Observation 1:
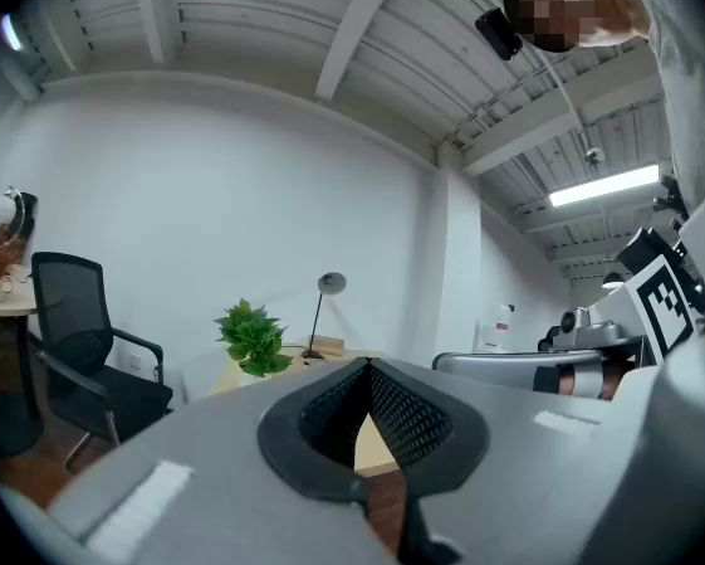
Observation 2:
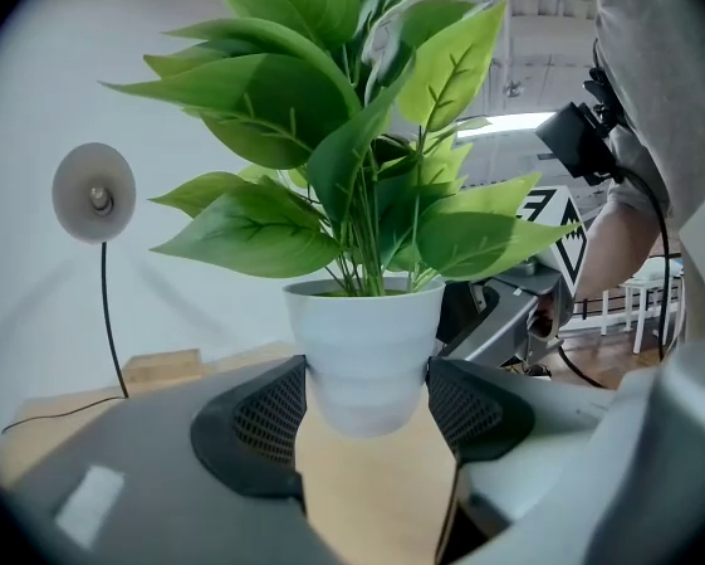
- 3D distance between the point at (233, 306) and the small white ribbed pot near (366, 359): 71.8 cm
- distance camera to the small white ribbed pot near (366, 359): 7.2 cm
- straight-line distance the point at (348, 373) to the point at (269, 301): 77.3 cm
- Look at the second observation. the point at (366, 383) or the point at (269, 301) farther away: the point at (269, 301)
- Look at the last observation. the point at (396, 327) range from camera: 7.0 cm
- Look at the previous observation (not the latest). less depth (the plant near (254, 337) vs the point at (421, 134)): the plant near (254, 337)
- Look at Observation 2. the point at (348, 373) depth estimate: 7.6 cm
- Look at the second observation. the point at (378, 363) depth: 7.3 cm
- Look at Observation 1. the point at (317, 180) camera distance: 121.8 cm
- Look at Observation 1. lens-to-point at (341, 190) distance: 128.1 cm
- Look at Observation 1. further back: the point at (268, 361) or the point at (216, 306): the point at (216, 306)
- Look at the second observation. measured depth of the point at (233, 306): 63.5 cm
